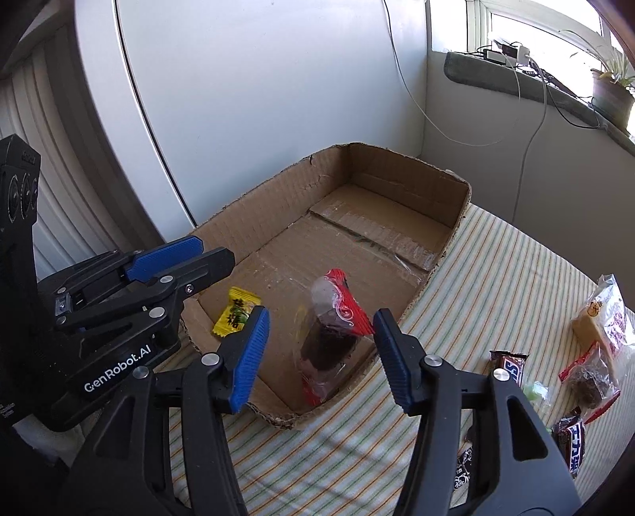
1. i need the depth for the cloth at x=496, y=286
about 0.194 meters
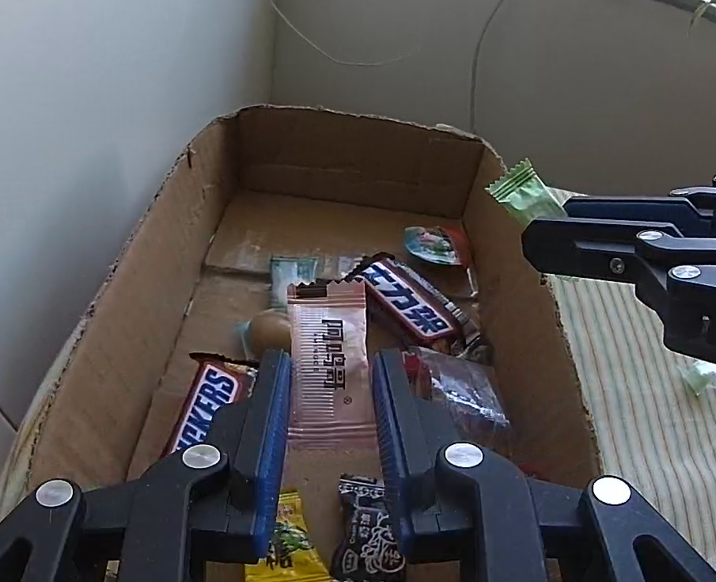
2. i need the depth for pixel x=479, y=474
about 0.074 meters
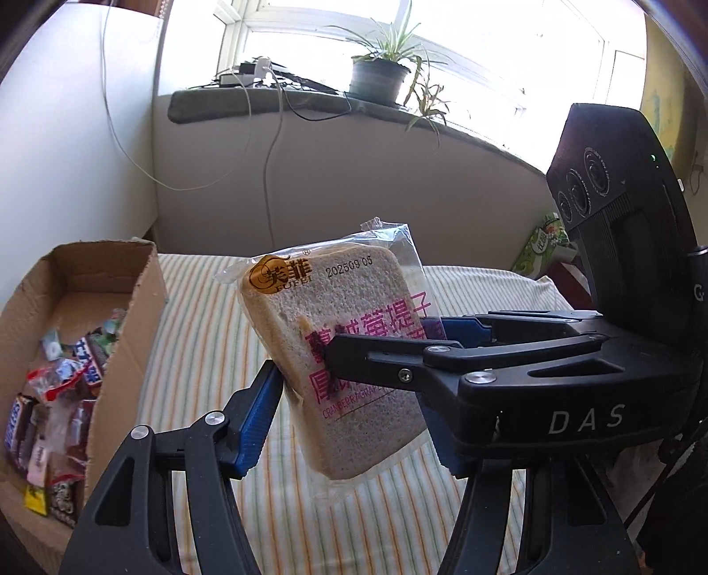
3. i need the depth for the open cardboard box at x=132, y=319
about 0.147 meters
